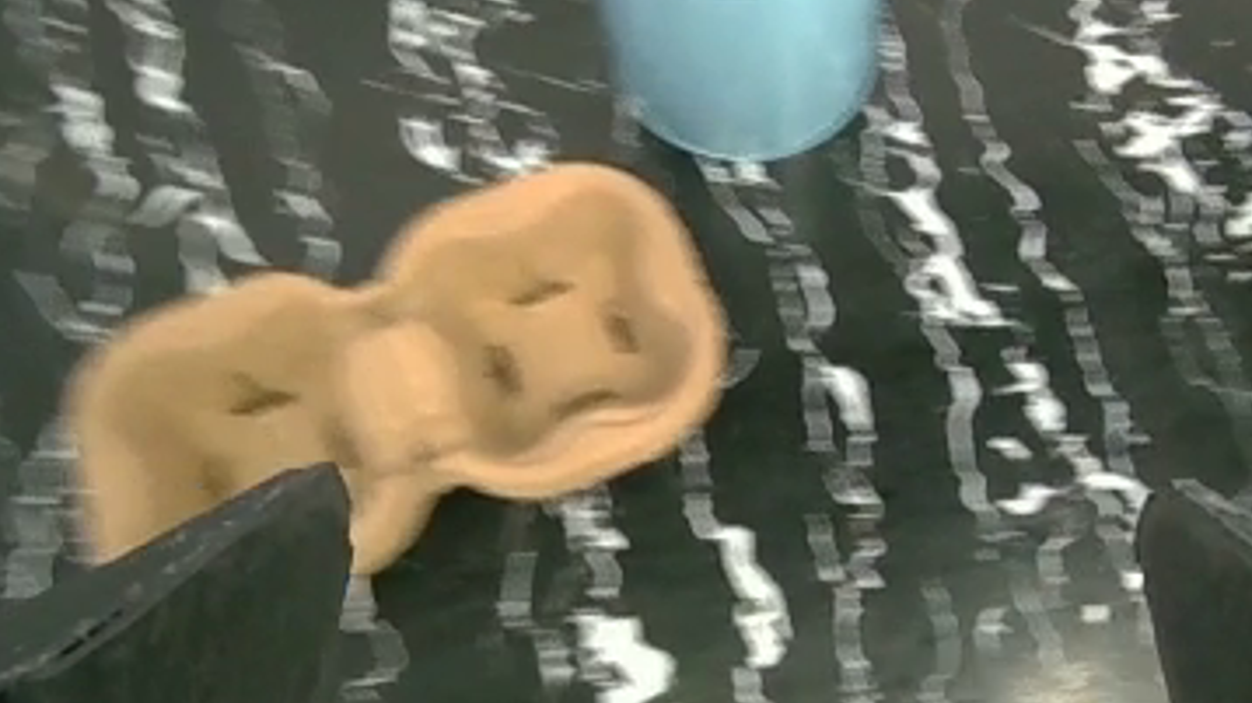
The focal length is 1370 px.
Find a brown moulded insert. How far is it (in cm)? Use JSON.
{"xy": [533, 341], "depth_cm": 50.2}
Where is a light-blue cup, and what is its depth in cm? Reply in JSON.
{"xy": [743, 50], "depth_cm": 45.6}
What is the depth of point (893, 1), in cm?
56.4
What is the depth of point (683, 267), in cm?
46.6
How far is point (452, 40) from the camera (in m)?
0.561
